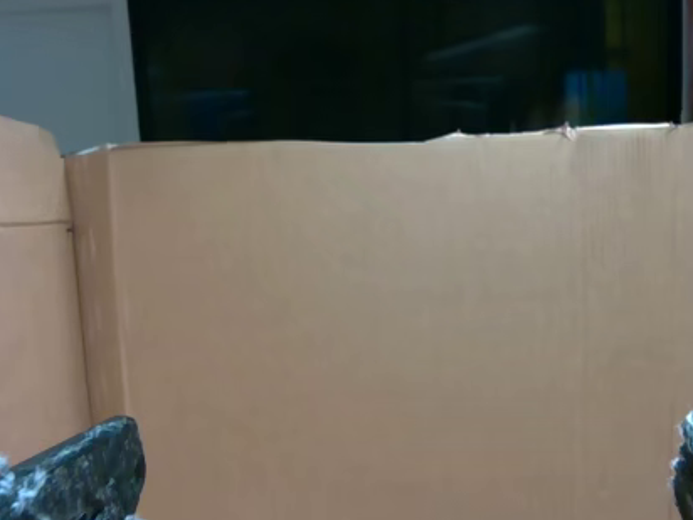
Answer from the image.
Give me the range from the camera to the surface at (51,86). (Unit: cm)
277.4 centimetres
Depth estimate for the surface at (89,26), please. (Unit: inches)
106.9 inches
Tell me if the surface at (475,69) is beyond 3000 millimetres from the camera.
no
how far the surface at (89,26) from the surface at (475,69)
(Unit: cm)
181.5 centimetres
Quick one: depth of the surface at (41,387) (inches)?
32.4 inches
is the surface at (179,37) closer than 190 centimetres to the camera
no
